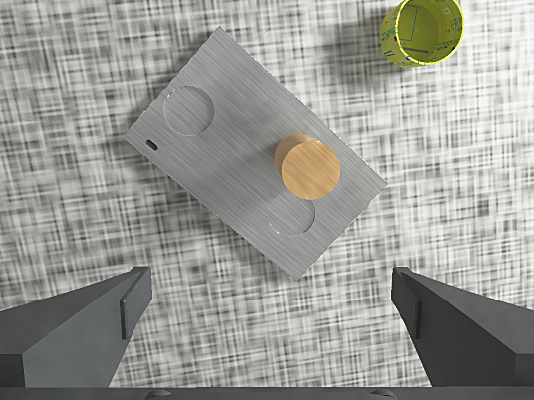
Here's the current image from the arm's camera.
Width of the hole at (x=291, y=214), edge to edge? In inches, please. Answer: 1.7 in
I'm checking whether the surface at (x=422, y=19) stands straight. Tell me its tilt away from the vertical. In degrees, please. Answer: 90°
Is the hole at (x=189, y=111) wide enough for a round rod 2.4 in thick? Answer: No
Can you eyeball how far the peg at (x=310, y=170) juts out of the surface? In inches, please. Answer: 2.7 in
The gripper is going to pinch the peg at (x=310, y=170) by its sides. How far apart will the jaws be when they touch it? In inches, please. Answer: 1.7 in
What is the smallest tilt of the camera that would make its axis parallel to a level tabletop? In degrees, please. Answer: 76°
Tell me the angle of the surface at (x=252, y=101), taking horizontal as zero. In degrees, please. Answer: 0°
